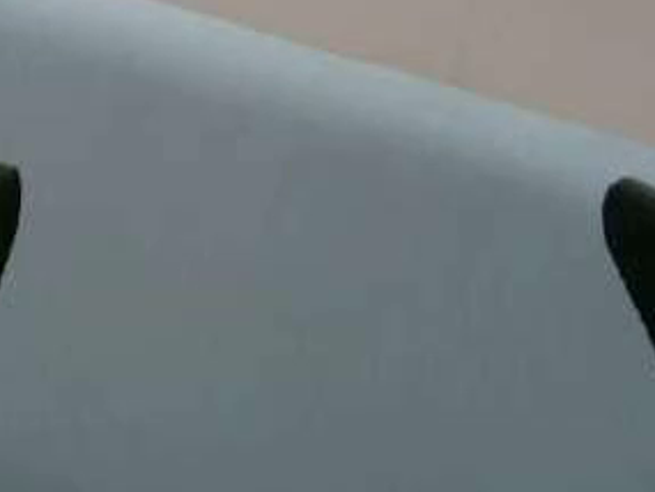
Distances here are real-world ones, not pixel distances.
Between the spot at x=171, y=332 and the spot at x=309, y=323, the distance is 4.7 in.
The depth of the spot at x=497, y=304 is 24.9 in.
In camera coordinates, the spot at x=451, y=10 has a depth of 28.1 in.
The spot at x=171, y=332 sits 25.2 in from the camera.
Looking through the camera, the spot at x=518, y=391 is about 25.6 in away.
